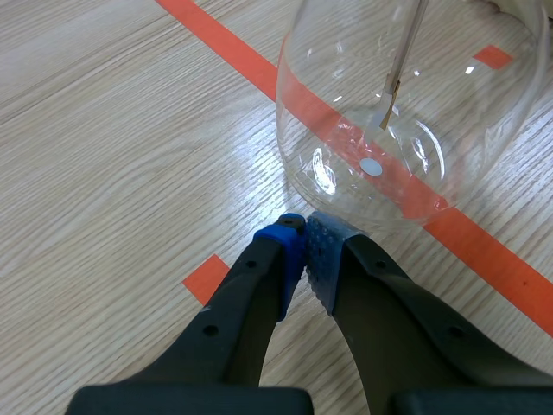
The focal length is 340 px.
**Question:** How far does the thin rod lie from the point of view of this shot? If something is missing from the image, reply 'None'.
**Answer:** Around 119 mm

